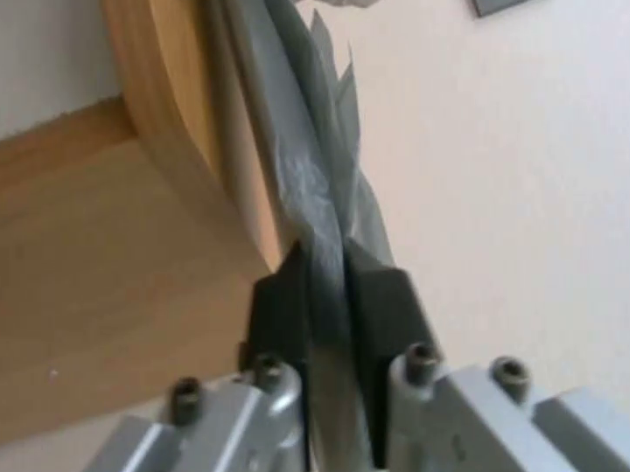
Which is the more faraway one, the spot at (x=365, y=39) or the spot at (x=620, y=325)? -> spot at (x=365, y=39)
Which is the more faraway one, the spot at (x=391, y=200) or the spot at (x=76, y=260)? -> spot at (x=391, y=200)
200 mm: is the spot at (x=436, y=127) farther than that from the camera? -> yes
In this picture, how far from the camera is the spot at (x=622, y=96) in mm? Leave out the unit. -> 453
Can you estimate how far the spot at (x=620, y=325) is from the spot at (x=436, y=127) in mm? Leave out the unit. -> 223
